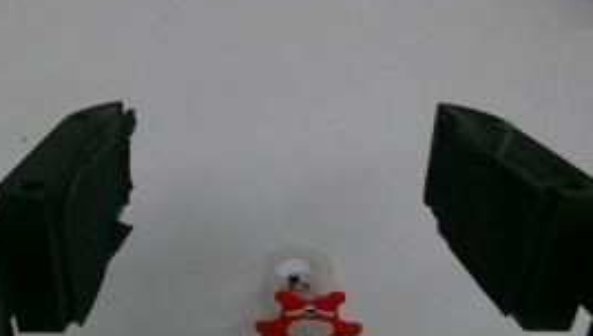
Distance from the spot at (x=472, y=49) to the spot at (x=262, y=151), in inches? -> 5.3
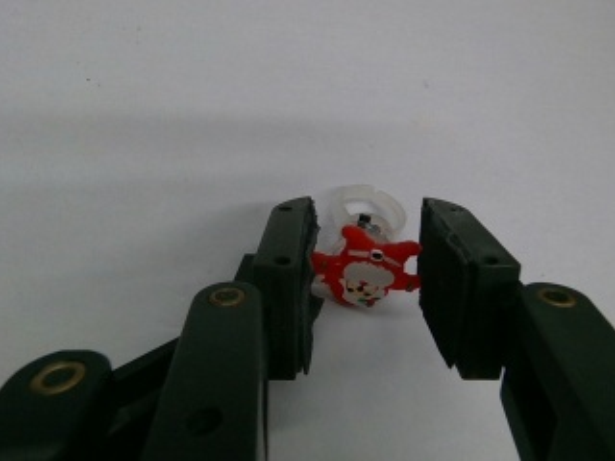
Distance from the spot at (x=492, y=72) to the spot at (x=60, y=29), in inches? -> 6.1
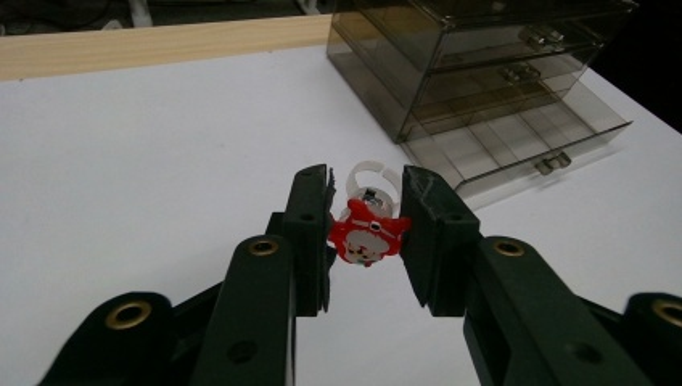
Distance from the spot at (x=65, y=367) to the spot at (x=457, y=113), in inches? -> 11.8
